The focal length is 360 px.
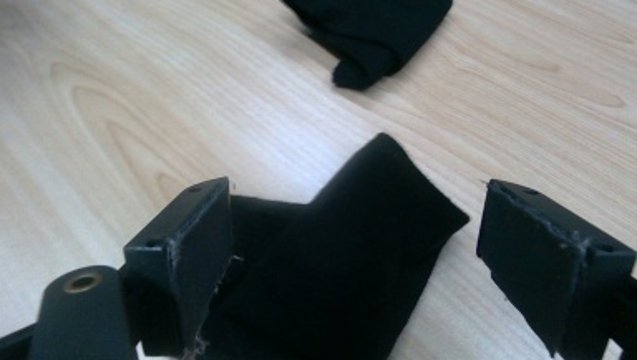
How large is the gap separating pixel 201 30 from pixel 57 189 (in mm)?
137

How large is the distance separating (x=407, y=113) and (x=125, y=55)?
0.184m

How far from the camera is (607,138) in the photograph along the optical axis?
0.672 feet

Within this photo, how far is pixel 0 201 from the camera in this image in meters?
0.178

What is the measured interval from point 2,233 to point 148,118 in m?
0.089

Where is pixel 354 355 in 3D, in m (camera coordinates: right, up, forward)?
(0.014, -0.067, 0.135)

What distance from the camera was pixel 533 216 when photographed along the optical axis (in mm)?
79

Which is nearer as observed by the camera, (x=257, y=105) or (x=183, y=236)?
(x=183, y=236)

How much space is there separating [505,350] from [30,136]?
0.261 m

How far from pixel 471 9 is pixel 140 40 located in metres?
0.235

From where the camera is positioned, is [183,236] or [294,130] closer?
[183,236]

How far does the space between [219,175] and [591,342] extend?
0.164m

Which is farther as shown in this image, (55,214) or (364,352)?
(55,214)

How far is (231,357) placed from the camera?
0.448 ft

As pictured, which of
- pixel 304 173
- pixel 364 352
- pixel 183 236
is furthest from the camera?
pixel 304 173

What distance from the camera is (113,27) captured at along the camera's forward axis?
249 millimetres

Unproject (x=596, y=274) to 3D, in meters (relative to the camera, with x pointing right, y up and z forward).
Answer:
(0.051, -0.017, 0.065)

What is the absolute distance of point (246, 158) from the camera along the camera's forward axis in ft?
0.641

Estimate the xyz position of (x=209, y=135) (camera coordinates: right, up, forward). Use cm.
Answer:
(-6.1, 2.5, 20.3)

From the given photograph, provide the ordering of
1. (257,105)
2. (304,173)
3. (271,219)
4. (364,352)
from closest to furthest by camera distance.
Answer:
(364,352) → (271,219) → (304,173) → (257,105)

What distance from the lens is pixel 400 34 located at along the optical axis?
0.703ft

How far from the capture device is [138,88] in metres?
0.220

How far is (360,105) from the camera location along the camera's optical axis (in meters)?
0.216
